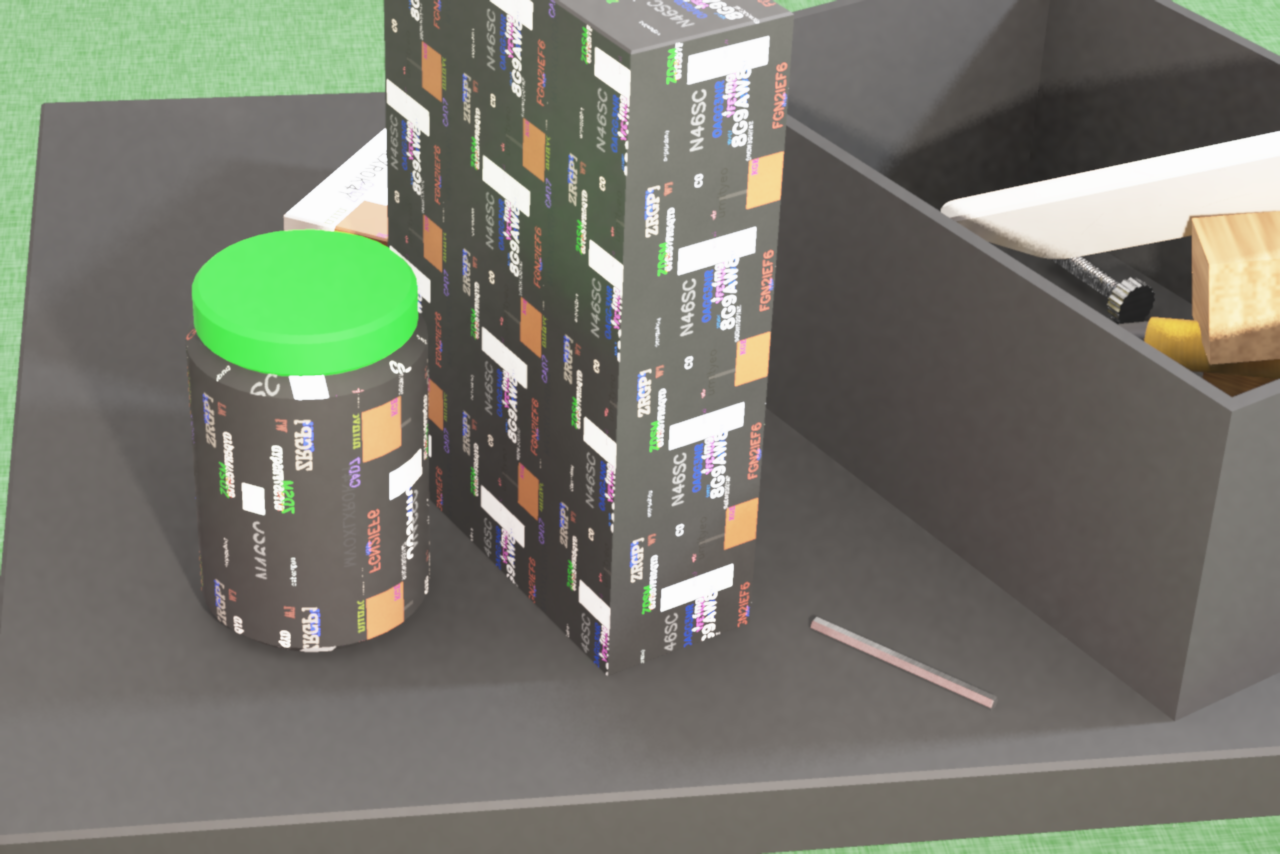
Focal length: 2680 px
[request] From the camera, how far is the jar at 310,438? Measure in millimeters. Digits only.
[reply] 837
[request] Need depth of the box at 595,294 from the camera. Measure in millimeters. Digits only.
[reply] 818
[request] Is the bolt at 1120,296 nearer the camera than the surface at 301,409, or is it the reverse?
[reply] surface at 301,409
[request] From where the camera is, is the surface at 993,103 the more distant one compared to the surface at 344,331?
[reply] yes
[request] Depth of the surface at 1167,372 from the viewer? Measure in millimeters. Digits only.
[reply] 829
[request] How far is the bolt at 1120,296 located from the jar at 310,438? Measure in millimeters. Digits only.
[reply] 381
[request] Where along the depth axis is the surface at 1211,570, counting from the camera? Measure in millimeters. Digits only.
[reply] 845
